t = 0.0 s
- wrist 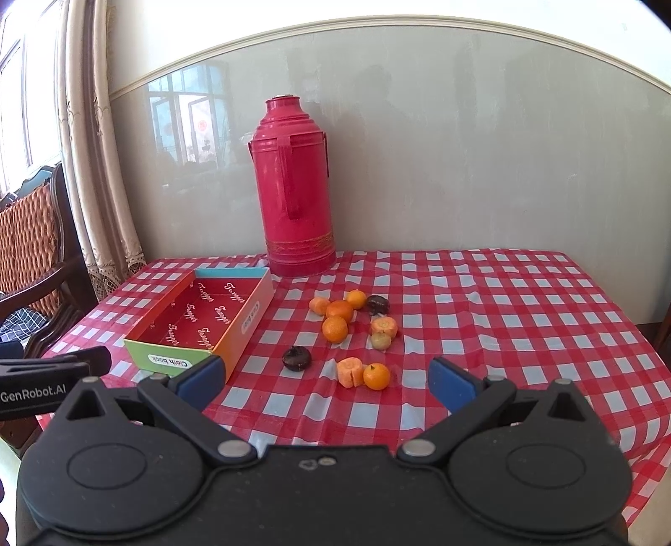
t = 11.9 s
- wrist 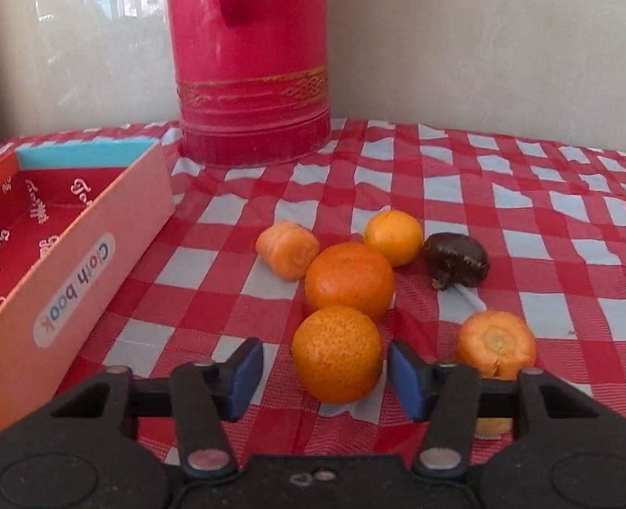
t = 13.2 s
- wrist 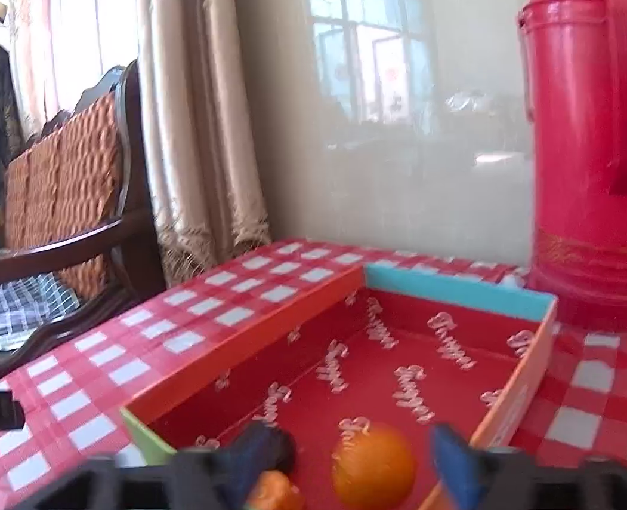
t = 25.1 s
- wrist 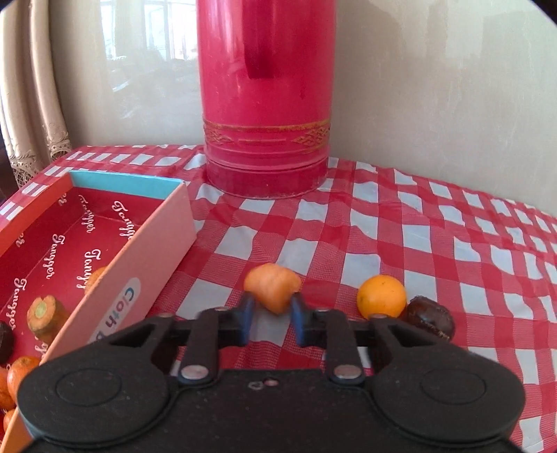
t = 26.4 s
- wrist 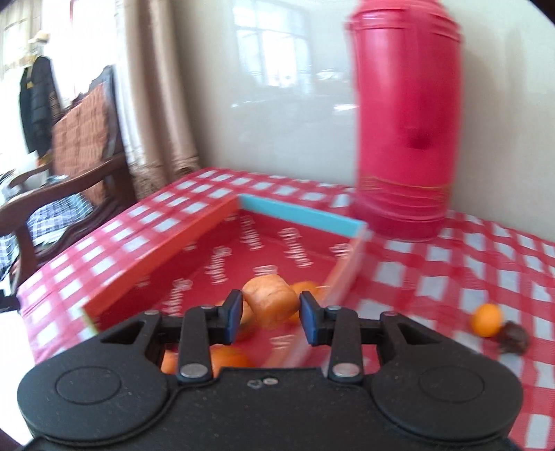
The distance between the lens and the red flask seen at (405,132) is 23.6 cm.
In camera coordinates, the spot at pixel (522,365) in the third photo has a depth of 20.4 cm.
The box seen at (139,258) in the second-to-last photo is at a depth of 14.3 cm.
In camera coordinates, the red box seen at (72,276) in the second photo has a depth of 16.6 cm.
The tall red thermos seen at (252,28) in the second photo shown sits 26.3 cm from the camera.
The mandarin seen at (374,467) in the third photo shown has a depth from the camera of 17.1 cm.
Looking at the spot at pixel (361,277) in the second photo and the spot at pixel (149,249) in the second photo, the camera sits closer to the spot at pixel (361,277) in the second photo.
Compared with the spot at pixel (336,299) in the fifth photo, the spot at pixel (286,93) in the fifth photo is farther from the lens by 23.2 cm.
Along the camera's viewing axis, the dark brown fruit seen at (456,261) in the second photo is 19.3 cm out.
